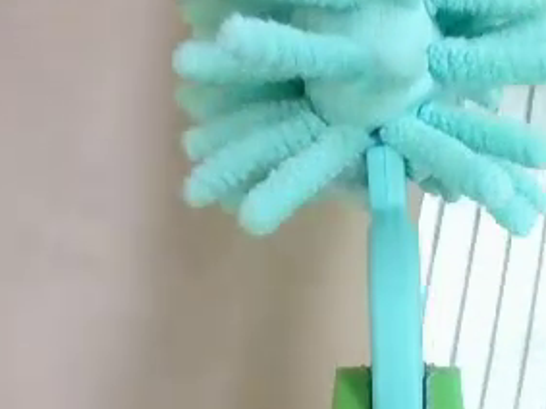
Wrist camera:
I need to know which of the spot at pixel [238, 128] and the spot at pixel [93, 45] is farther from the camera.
the spot at pixel [93, 45]
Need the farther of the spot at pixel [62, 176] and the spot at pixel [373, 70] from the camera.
the spot at pixel [62, 176]
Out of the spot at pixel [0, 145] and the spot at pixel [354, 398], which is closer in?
the spot at pixel [354, 398]
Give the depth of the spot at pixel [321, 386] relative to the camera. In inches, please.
12 in
